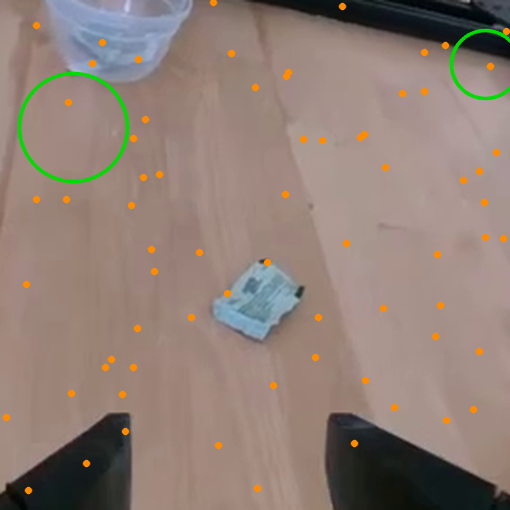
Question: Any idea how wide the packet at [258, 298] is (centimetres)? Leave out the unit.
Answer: 3.4

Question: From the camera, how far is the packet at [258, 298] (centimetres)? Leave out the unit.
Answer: 32.3

